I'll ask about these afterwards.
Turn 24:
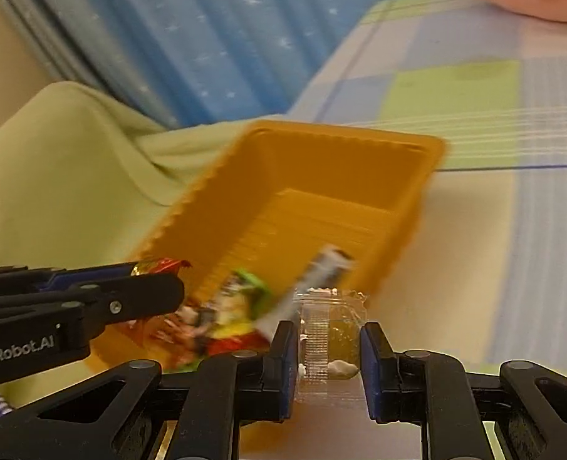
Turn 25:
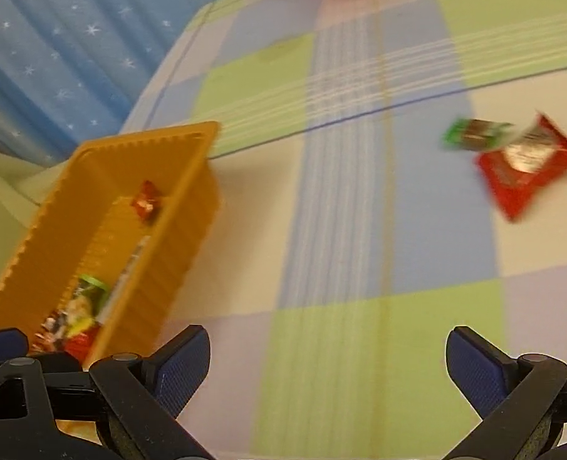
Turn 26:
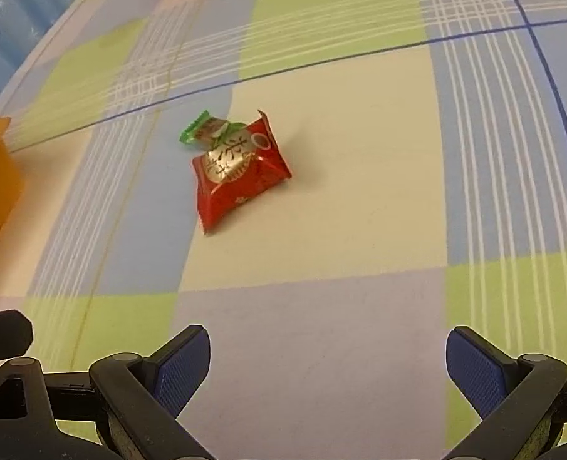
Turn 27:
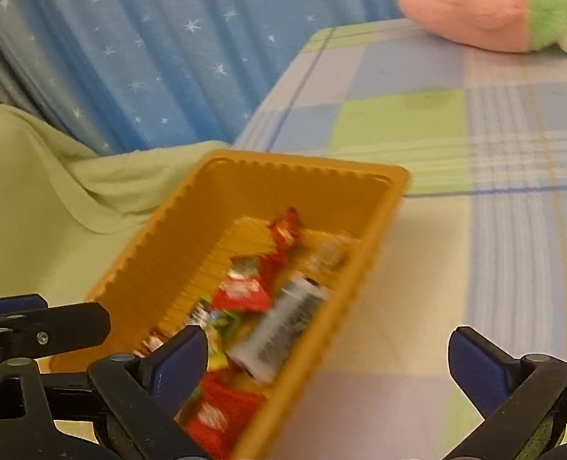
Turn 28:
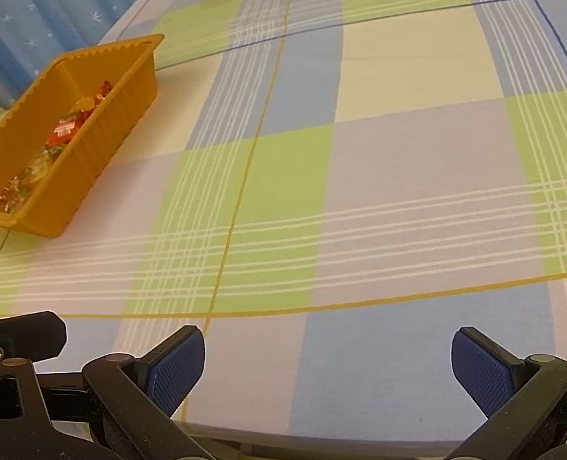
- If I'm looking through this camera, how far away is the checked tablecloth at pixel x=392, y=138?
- 35.9 cm
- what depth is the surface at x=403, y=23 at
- 45.6 cm
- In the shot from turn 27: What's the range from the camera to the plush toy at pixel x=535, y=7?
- 43.3 cm
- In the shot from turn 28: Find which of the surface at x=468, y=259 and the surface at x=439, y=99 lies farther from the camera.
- The surface at x=439, y=99
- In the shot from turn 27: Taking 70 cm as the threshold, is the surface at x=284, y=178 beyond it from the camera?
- Nope
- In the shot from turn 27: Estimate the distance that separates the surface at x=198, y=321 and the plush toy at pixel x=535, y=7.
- 48.3 cm
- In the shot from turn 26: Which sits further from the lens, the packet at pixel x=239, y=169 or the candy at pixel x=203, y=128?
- The candy
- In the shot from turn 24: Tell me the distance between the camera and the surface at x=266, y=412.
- 9.1 cm
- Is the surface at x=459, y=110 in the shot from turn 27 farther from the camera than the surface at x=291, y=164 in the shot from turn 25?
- Yep
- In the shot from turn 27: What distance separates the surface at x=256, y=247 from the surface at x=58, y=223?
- 93.3 cm
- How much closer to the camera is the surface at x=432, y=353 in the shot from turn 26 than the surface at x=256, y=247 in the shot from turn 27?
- 24.8 cm
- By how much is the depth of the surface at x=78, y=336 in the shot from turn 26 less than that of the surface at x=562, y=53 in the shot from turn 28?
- 7.9 cm
